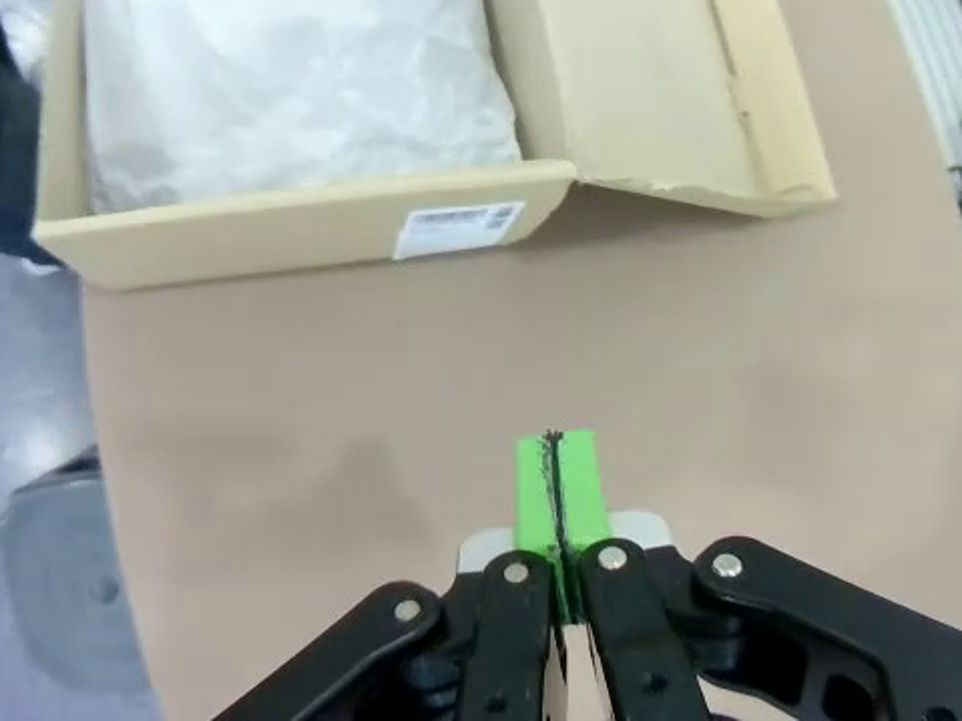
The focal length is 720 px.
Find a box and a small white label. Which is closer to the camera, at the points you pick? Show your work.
Box: at (645, 49), depth ≈ 36.0 cm
Small white label: at (460, 227), depth ≈ 31.9 cm
Depths: 31.9 < 36.0
Closer to the camera: small white label
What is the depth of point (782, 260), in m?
0.442
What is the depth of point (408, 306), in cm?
37.3
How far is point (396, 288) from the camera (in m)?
0.373
